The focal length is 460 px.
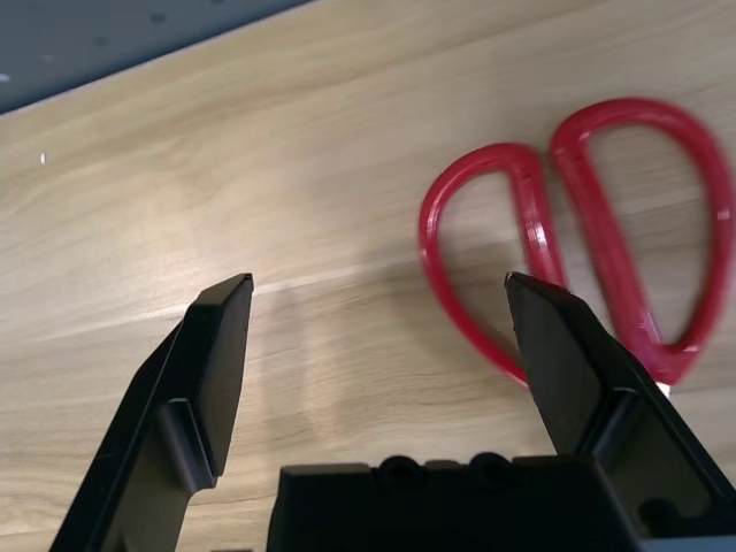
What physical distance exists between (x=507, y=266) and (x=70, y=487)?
21.2 cm

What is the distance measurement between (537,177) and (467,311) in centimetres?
4.8

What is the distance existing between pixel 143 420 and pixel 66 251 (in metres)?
0.172

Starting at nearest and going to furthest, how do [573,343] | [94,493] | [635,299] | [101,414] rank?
1. [94,493]
2. [573,343]
3. [635,299]
4. [101,414]

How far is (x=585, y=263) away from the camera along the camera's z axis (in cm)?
14.0

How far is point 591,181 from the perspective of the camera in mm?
136

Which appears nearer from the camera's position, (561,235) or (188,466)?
(188,466)

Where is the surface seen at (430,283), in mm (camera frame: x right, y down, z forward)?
(21, 2, 152)

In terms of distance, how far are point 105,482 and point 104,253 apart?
0.162m

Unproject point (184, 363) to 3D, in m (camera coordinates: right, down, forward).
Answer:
(-0.034, 0.016, 0.083)

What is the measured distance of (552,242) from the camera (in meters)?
0.140

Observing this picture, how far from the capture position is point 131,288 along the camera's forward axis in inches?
7.62

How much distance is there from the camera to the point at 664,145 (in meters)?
0.135

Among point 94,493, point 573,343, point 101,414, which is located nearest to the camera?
point 94,493

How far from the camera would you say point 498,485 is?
0.199 ft

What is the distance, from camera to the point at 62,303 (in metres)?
0.206

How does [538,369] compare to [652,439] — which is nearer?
[652,439]

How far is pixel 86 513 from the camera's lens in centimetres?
5.9

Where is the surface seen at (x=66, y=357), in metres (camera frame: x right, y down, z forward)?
(-0.137, 0.036, 0.205)

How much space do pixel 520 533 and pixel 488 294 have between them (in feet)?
0.334

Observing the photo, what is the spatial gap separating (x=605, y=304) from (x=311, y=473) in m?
0.112

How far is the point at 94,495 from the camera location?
6.1 cm
